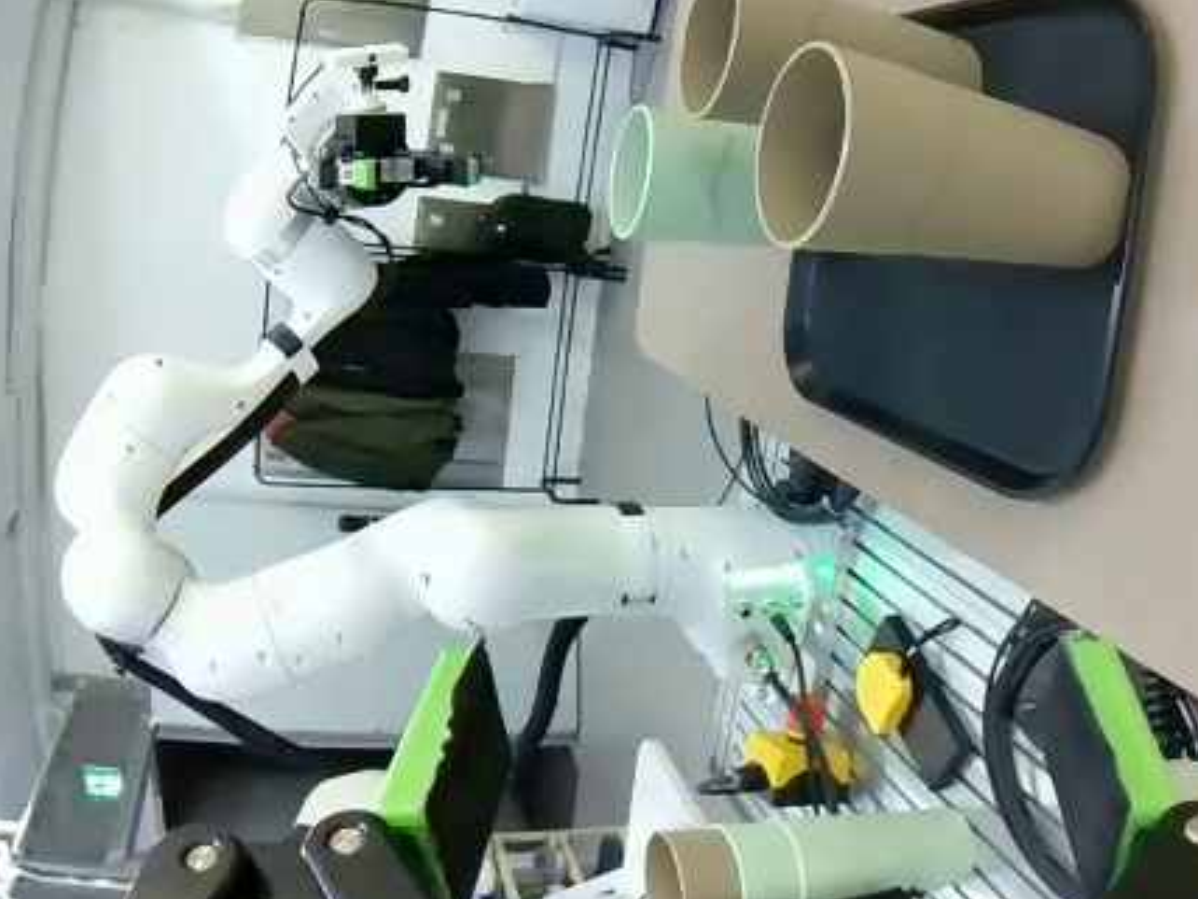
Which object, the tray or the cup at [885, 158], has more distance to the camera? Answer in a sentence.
Of the pair the tray and the cup at [885, 158], the one farther out is the tray.
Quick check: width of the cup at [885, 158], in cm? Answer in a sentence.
The cup at [885, 158] has a width of 7.2 centimeters.
